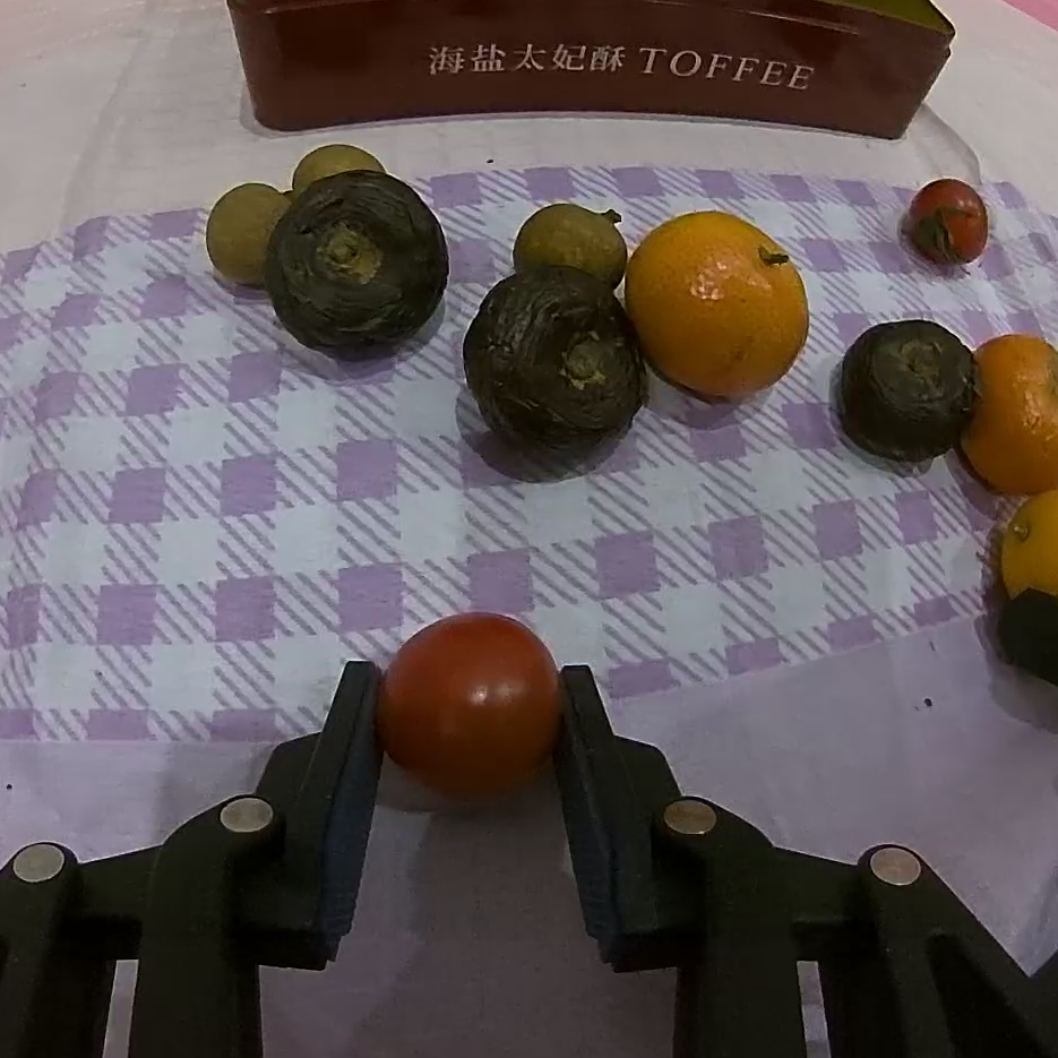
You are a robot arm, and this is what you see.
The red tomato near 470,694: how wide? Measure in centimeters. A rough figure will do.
3 centimeters
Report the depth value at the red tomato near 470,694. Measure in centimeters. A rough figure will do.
10 centimeters
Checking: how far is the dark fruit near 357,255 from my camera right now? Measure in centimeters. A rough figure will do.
14 centimeters
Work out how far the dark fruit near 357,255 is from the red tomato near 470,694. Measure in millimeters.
89 millimeters
